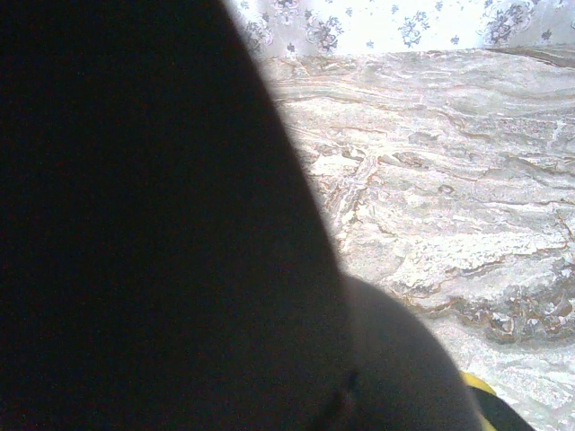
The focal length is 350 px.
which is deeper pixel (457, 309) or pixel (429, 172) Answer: pixel (429, 172)
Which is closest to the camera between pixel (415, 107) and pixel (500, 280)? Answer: pixel (500, 280)
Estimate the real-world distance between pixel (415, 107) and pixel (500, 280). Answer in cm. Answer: around 23.7 cm
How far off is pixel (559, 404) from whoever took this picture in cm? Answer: around 23.2 cm
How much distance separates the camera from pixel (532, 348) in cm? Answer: around 25.3 cm
